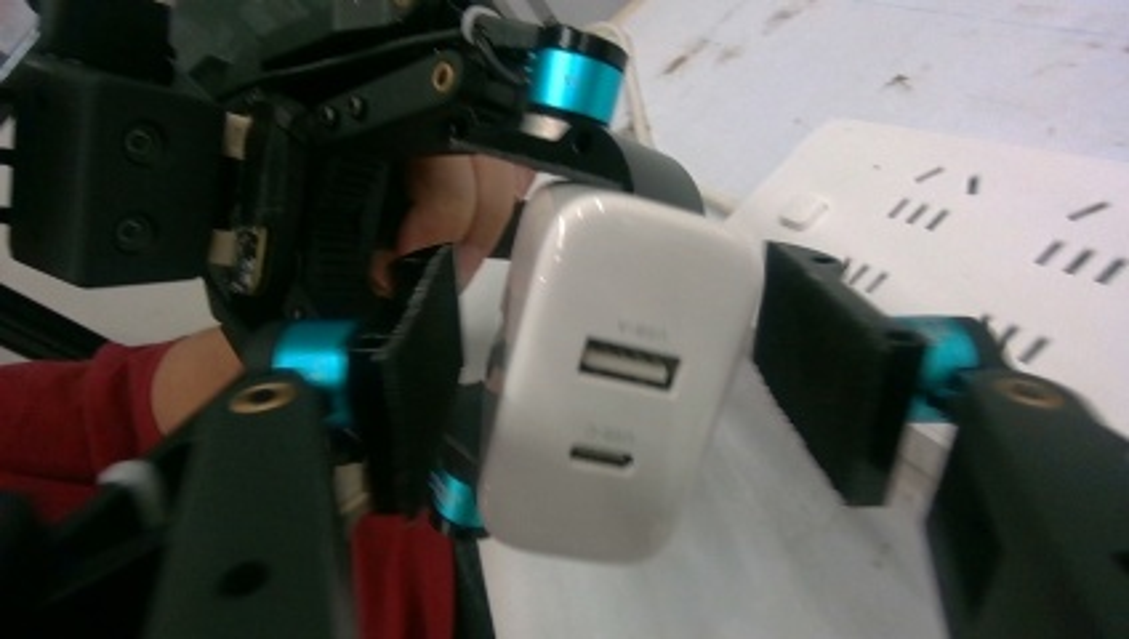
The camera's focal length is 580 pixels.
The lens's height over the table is 170 millimeters.
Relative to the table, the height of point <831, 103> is 0 millimeters.
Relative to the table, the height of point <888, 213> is 29 millimeters.
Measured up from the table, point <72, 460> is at 95 millimeters.
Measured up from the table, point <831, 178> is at 30 millimeters.
